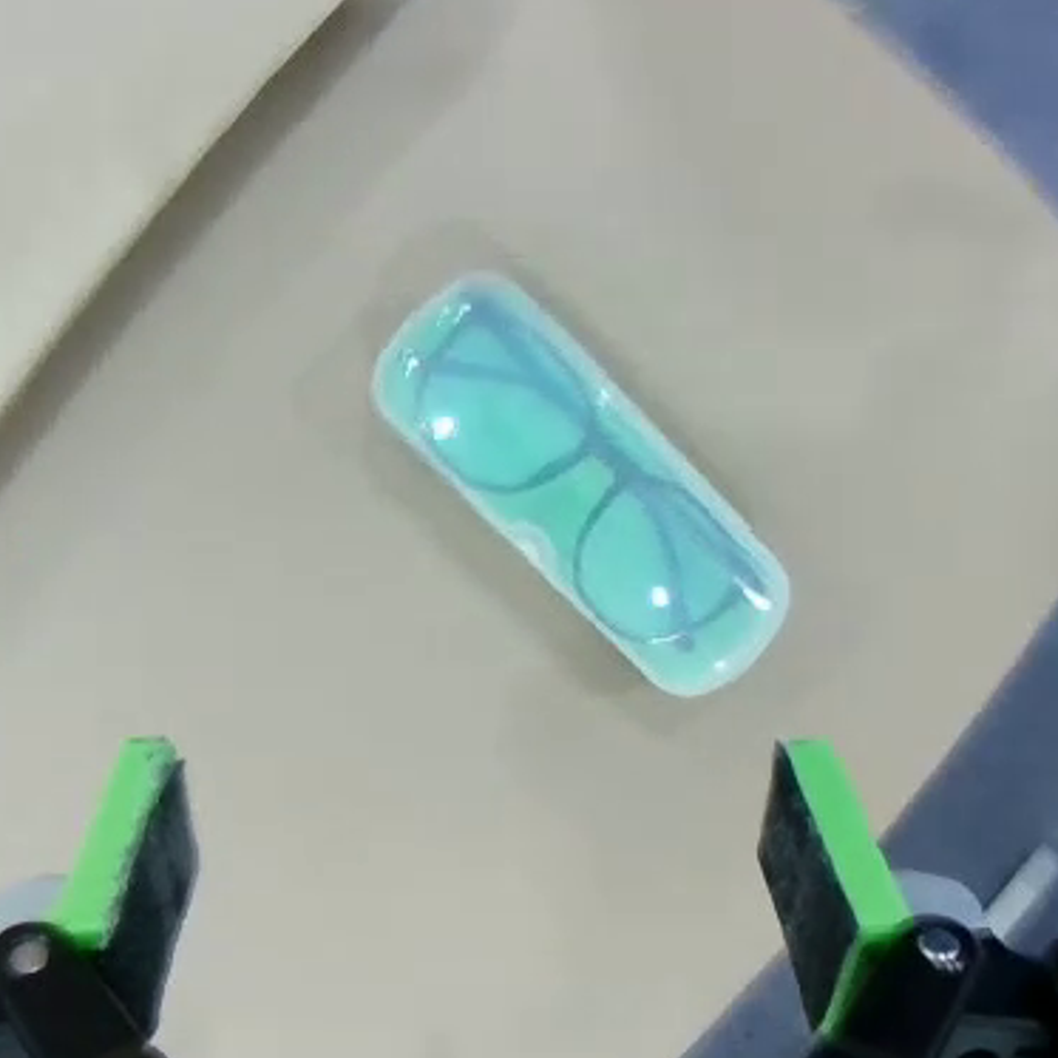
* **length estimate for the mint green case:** 6.3 in.
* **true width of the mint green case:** 2.3 in.
